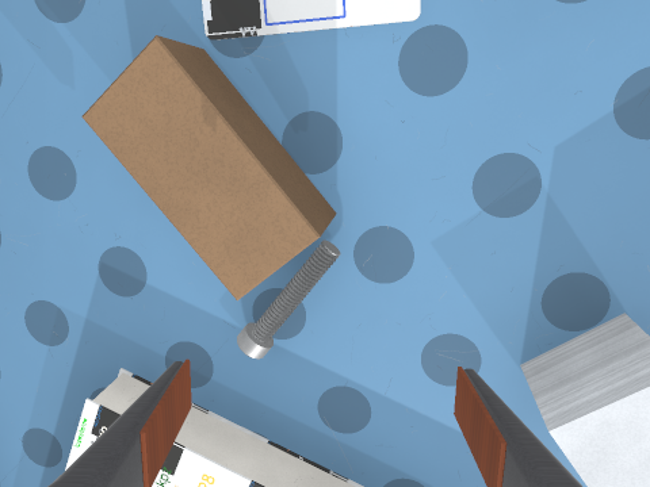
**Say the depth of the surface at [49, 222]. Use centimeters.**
23.5 centimetres

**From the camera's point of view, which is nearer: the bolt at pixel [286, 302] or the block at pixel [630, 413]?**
The block

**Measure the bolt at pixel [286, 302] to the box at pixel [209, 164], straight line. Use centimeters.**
7.2 centimetres

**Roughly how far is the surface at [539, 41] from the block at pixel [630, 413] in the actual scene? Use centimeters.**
13.3 centimetres

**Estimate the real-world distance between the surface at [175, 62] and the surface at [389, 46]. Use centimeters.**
8.1 centimetres

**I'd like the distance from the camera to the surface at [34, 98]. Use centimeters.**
21.9 centimetres

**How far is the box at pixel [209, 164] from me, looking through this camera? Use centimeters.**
17.0 centimetres

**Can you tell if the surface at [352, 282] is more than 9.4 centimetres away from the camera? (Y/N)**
Y

